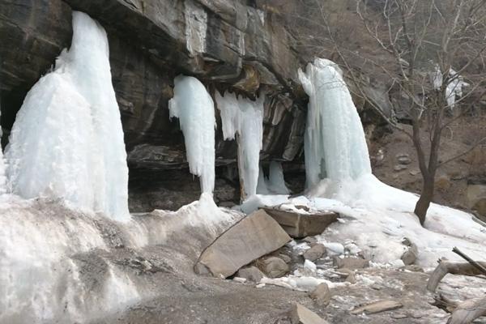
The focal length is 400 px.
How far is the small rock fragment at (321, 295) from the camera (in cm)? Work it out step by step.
Endpoints: (313, 300), (328, 285)
Actual size ~ 26.0 cm
Size in pixels = sqrt((328 - 313)**2 + (300 - 285)**2) = 21 px
Distance = focal length * actual size / size in pixels = 400 * 26.0 / 21 = 495.2 cm
